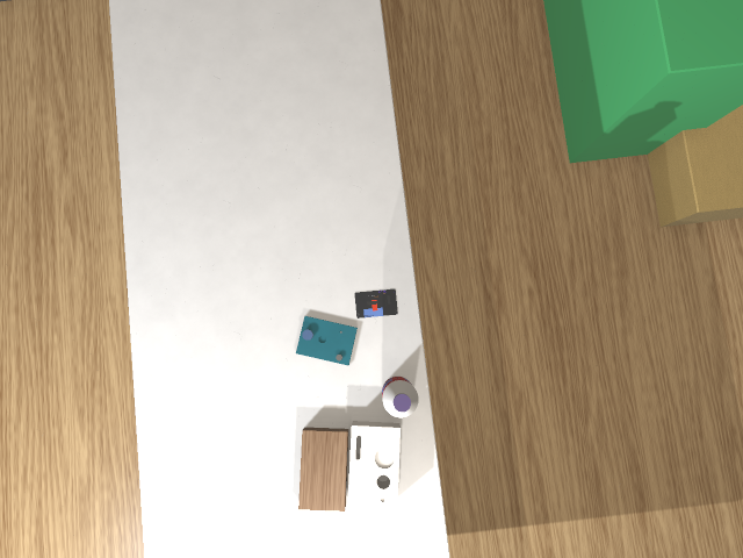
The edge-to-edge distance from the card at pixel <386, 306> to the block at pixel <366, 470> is 20.8 cm.
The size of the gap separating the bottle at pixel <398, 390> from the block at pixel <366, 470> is 2.9 cm.
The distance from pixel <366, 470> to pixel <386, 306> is 32.4 cm.
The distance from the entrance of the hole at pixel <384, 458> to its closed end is 0.5 cm.
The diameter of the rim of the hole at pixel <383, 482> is 2.6 cm.
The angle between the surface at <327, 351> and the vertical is 90°.
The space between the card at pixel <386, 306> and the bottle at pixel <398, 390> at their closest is 12.5 cm.
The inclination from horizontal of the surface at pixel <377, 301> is 0°.
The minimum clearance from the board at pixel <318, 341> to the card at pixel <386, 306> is 1.9 cm.
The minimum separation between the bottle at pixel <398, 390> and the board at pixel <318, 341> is 8.1 cm.
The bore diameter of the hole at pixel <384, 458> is 3.8 cm.
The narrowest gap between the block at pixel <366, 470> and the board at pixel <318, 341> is 11.1 cm.
